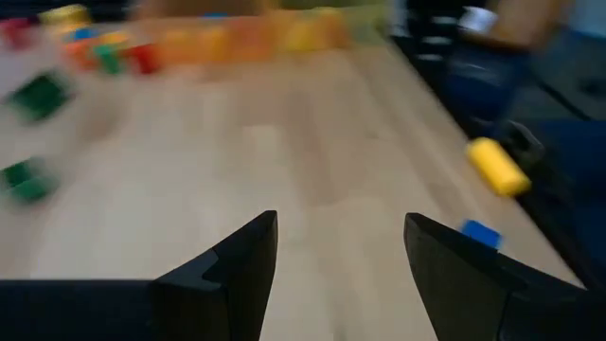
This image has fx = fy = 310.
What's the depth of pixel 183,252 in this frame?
27.3 centimeters.

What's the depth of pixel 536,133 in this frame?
32.0 centimeters.

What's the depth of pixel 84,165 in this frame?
32.7 centimeters.

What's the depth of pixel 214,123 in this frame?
38.0 centimeters.

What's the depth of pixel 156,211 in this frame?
29.7 centimeters.

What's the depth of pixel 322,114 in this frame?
40.4 centimeters.

